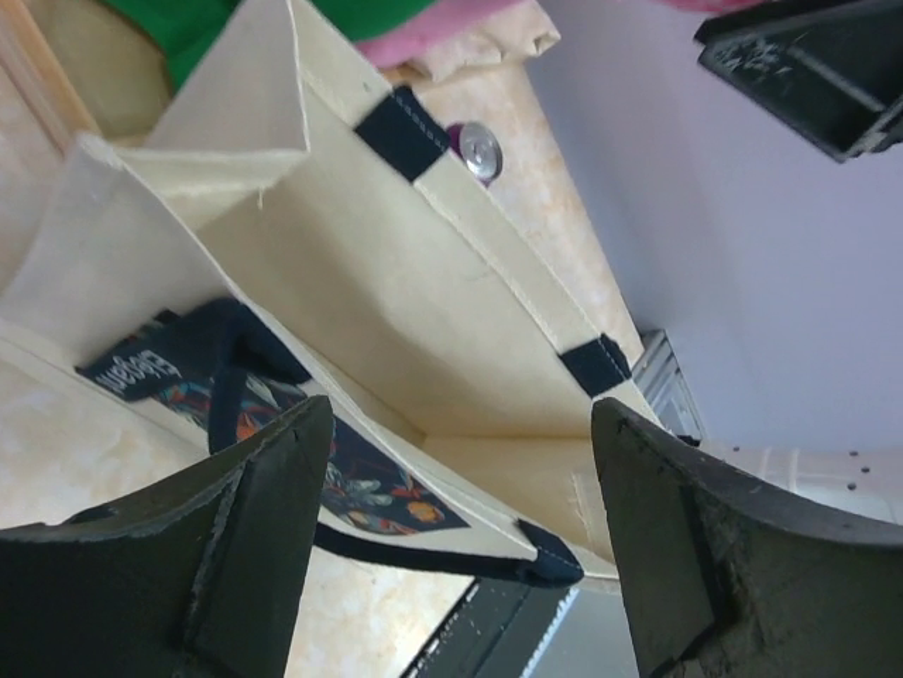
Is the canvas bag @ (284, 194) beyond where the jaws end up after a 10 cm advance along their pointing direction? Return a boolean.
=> True
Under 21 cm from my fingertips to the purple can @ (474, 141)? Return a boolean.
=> False
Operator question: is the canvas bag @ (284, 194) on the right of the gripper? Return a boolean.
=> False
